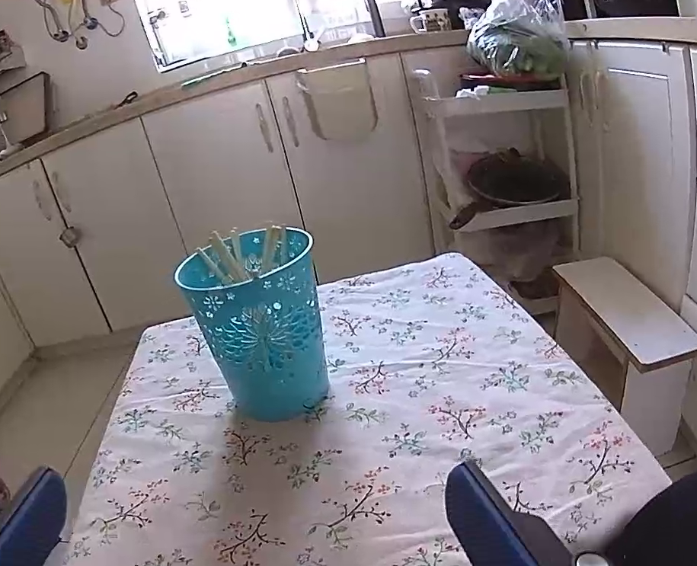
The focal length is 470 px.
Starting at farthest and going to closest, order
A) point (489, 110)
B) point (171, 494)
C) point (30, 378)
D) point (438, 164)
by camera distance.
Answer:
point (30, 378) > point (438, 164) > point (489, 110) > point (171, 494)

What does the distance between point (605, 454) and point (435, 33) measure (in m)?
1.148

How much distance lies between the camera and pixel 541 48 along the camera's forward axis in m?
0.889

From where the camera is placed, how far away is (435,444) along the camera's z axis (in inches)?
14.89

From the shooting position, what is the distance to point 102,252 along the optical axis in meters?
1.336

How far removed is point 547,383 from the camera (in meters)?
0.413

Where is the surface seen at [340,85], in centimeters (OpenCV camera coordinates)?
(-0.4, -47.6, 106.5)

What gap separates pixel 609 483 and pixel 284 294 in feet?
0.999

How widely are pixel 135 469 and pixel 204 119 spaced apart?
1045 mm

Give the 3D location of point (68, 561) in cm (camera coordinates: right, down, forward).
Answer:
(-22.8, 23.3, 28.9)

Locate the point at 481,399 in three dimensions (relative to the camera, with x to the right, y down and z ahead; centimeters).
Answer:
(12.7, 10.4, 41.8)

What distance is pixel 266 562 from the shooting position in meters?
0.291

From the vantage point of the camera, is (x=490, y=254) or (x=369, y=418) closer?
(x=369, y=418)

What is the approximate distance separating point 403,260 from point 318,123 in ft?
1.631

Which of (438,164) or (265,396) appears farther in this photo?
(438,164)

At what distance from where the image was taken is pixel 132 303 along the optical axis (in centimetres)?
142.9

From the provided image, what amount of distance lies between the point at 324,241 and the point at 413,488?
108.4 cm

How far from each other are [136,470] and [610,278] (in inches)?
36.90

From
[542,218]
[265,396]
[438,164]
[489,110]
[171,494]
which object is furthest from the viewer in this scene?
[438,164]

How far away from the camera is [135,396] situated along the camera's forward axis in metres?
0.504

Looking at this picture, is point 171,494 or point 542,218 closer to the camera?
point 171,494

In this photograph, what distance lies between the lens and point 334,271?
1.425 m

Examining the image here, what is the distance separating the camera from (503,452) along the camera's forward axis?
35.0 centimetres
